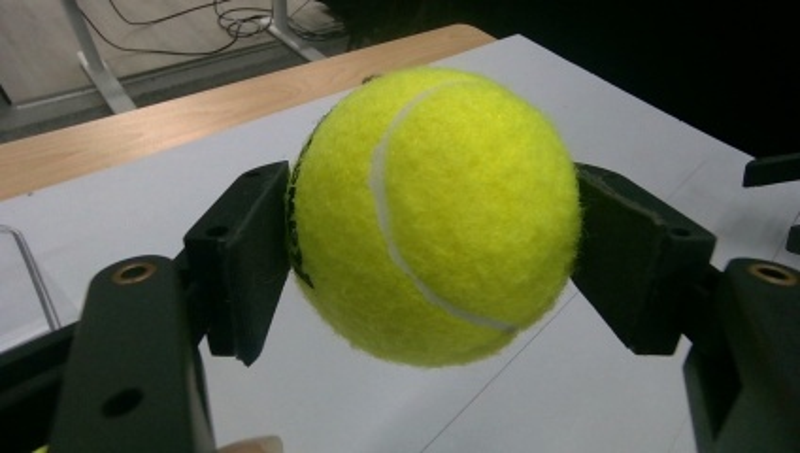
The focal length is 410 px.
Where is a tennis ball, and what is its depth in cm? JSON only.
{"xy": [434, 212], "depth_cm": 7.8}
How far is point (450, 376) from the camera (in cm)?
24.1
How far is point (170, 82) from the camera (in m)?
1.602
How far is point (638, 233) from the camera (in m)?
0.082
